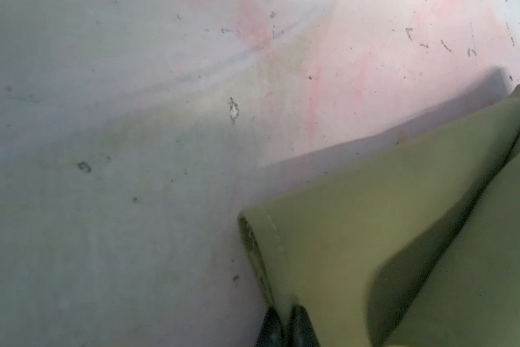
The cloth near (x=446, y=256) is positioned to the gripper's right.
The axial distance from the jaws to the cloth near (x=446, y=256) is 0.024 m.
